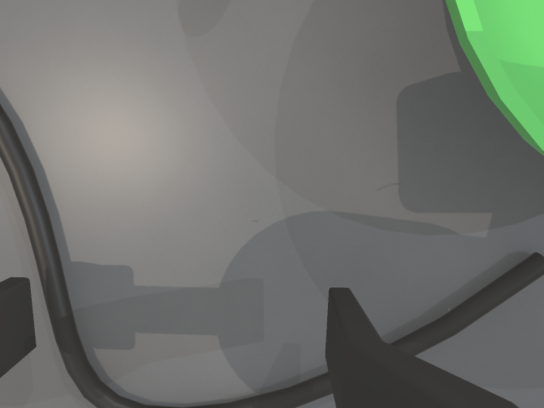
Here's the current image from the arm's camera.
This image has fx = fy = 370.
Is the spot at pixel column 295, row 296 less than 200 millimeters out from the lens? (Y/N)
Y
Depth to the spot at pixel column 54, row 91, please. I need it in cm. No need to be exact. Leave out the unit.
11
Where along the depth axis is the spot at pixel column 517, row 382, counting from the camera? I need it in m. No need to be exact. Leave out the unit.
0.12
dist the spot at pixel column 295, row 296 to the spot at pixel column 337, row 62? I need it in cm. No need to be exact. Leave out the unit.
7
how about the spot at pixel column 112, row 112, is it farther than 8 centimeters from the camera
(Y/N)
Y
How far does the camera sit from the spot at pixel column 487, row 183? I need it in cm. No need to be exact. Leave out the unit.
11
